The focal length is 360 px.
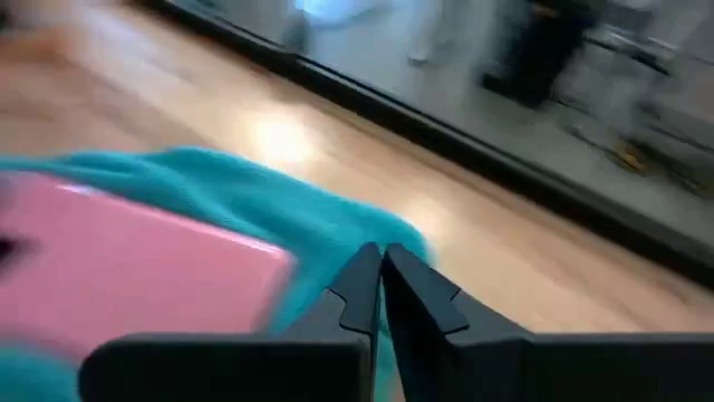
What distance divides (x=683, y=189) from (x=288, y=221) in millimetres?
2331

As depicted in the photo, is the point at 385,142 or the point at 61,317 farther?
the point at 385,142

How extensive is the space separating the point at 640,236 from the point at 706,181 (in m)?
2.342

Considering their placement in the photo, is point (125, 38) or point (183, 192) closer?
point (183, 192)

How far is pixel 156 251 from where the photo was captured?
0.588ft

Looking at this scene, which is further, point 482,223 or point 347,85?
point 347,85

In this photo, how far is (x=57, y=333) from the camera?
0.475 ft

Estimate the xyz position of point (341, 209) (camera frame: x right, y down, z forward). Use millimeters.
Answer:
(-8, 5, 217)

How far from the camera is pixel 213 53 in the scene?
34.8cm

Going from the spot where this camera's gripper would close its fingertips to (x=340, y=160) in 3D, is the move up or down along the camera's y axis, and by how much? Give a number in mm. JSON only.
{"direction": "up", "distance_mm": 48}

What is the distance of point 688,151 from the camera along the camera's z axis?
2.033 metres

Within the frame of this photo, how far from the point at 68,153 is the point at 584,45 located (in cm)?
231.2

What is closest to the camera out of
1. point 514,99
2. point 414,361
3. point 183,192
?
point 414,361

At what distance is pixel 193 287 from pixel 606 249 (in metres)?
0.258

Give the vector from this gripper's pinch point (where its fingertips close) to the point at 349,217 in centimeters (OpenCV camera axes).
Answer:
(-1.4, -0.9, 10.5)

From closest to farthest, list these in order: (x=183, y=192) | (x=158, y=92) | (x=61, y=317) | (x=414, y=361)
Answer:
1. (x=414, y=361)
2. (x=61, y=317)
3. (x=183, y=192)
4. (x=158, y=92)

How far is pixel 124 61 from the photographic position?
12.23 inches

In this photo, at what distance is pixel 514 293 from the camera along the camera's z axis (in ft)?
0.674

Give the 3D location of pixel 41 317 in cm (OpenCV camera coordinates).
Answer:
(-12.9, 4.8, 14.8)

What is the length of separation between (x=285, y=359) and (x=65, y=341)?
0.160 metres

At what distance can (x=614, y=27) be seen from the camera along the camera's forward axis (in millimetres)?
1883

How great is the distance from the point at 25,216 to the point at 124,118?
10.0 cm

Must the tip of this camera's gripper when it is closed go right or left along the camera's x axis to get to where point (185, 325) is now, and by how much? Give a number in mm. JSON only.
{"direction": "left", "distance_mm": 84}

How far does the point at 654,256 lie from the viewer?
239mm

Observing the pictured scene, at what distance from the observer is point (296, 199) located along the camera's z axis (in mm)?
217

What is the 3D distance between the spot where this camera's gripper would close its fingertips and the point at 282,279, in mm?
88

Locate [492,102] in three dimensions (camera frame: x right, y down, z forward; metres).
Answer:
(0.808, -0.575, 2.120)
